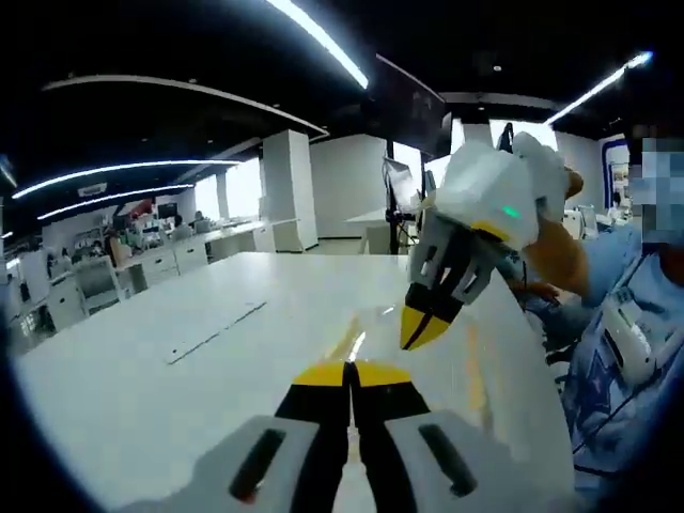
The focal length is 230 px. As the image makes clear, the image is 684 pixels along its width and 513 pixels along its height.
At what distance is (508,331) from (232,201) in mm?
6318

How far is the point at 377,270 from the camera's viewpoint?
26.63 inches

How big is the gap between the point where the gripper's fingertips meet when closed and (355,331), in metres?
0.262

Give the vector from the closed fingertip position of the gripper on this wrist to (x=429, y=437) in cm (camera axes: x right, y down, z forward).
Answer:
(2.4, -0.1, -8.1)

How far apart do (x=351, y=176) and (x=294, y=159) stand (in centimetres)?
130.4

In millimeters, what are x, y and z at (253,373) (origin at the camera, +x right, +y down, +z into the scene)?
(-137, 172, 275)

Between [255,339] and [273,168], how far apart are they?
4618mm

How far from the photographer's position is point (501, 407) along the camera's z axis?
0.164 meters

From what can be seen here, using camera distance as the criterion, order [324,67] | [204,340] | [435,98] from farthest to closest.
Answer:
[324,67]
[435,98]
[204,340]

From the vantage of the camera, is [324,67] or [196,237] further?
[196,237]

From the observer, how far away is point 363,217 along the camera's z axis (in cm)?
258.9

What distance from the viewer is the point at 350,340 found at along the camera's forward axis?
13.76 inches

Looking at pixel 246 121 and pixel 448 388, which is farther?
pixel 246 121

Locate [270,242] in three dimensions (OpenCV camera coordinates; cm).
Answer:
(-116.0, -19.6, 325.3)

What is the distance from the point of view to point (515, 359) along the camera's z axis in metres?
0.229

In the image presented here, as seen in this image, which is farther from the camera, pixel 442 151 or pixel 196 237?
pixel 196 237

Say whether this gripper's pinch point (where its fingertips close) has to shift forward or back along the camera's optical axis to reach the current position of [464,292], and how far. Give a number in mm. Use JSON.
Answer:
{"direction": "forward", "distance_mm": 48}

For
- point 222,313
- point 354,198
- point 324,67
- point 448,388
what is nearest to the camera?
point 448,388

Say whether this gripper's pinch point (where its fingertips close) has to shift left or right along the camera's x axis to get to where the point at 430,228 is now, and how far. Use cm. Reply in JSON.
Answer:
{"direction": "right", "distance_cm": 6.9}

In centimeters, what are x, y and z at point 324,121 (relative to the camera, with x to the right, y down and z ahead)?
(-49.8, -280.4, 412.0)

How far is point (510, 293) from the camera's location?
0.415 meters

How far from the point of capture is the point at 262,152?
4.788 meters

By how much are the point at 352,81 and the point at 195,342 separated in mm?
3694

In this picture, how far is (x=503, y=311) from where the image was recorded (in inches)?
13.87

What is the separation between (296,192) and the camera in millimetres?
4316

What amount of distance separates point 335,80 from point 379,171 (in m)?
2.251

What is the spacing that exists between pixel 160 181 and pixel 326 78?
549.2 cm
